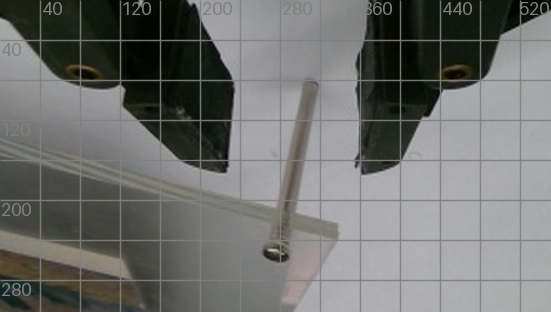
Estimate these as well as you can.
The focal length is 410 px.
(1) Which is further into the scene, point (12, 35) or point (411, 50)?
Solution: point (12, 35)
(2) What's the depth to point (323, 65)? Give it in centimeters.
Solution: 15.5
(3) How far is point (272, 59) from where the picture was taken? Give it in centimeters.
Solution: 15.8
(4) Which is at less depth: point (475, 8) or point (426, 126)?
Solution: point (475, 8)
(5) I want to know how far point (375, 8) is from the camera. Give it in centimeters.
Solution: 8.0
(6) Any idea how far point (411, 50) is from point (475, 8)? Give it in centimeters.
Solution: 2.1
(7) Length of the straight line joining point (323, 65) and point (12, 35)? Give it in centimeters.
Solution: 12.7
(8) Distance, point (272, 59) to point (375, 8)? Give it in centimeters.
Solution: 8.1
